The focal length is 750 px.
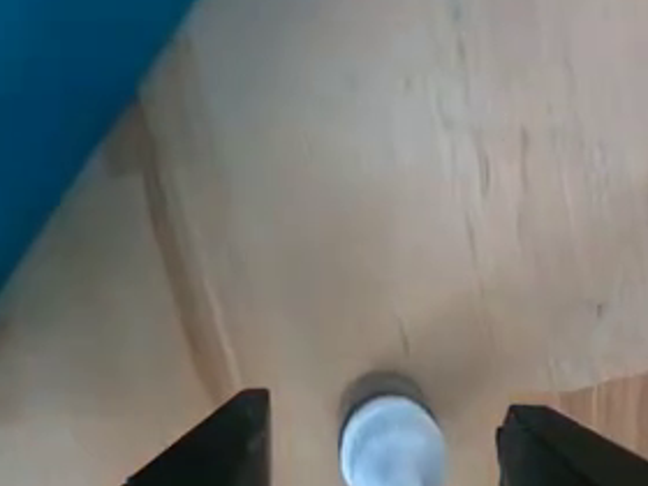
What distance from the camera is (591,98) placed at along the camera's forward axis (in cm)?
15.2

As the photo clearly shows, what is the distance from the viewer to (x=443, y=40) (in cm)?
15.2

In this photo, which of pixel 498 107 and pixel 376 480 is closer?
pixel 376 480

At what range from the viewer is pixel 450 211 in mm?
152

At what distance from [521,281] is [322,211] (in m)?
0.04

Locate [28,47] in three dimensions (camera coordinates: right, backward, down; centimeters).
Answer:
(-3.7, -9.6, -2.5)

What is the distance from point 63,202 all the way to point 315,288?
2.15 inches

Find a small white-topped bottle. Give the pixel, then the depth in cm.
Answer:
[387, 450], 11.4 cm

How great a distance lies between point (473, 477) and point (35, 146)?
10.5 centimetres

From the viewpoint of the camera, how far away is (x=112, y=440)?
154mm

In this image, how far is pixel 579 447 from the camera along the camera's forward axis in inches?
3.36

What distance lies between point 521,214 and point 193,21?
0.251 ft

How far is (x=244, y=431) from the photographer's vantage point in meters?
0.09

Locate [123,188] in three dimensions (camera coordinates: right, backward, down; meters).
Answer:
(-0.041, -0.154, -0.011)

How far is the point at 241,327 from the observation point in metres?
0.15

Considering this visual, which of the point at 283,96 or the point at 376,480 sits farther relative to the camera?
the point at 283,96

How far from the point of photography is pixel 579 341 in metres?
0.15
